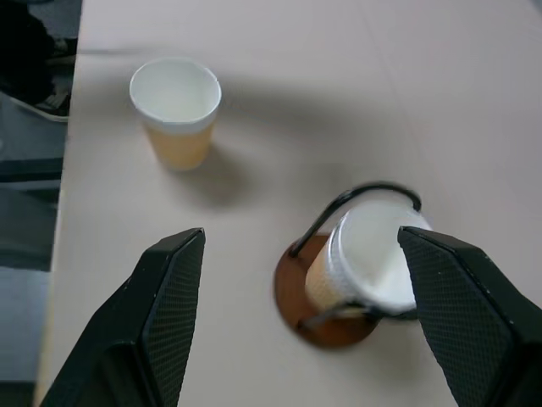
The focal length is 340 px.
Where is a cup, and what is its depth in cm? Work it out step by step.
Position in the image: (175, 93)
Edges: (160, 59), (204, 157)
Size in the image = √((204 − 160)² + (157 − 59)²) = 107 px
Physical size ≈ 9.6 cm
Depth = focal length × physical size ÷ size in the image = 340 × 9.6 ÷ 107 = 30.5 cm
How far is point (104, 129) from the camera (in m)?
0.34
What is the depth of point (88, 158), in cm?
32.2
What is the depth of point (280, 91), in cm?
41.1
